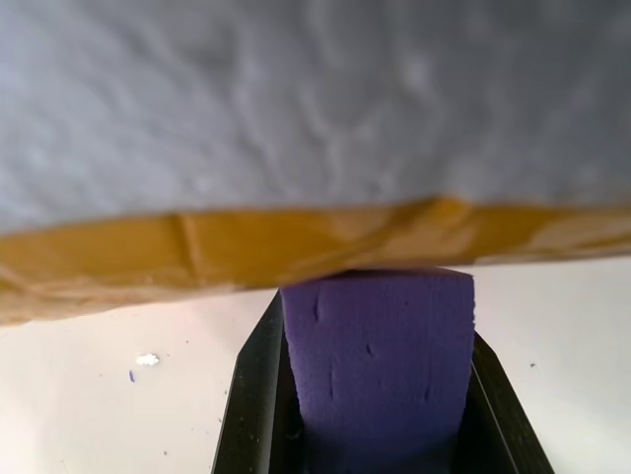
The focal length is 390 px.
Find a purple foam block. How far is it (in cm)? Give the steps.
Pixel: (380, 341)
Edge pixels: (293, 375), (469, 369)
Apparent span = √((469 - 293)² + (375 - 369)²) = 176 px
True span ≈ 2.7 cm
Depth = focal length · true span / apparent span = 390 · 2.7 / 176 = 6.0 cm
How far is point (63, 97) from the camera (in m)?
0.040
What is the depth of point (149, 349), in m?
0.182
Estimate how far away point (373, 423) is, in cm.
6.1
